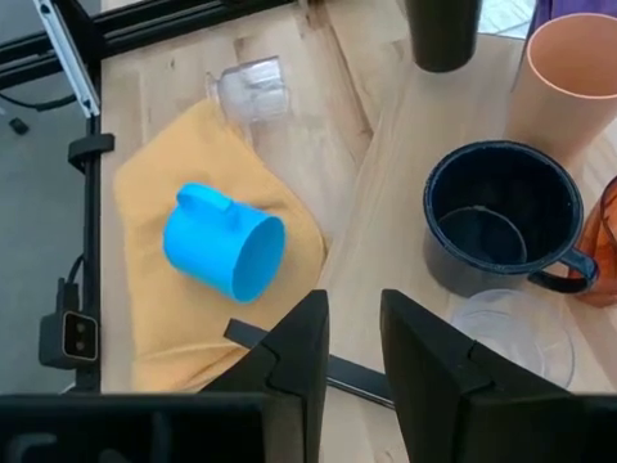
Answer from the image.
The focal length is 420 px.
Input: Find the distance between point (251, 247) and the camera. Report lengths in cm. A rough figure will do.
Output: 37 cm.
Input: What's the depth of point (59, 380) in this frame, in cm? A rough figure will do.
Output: 129 cm.
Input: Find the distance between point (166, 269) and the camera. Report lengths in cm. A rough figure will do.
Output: 43 cm.
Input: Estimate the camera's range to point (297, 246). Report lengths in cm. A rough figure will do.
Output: 43 cm.
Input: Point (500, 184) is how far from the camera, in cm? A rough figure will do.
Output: 33 cm.
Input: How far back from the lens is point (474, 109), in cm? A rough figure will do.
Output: 42 cm.
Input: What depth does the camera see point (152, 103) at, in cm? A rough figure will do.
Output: 56 cm.
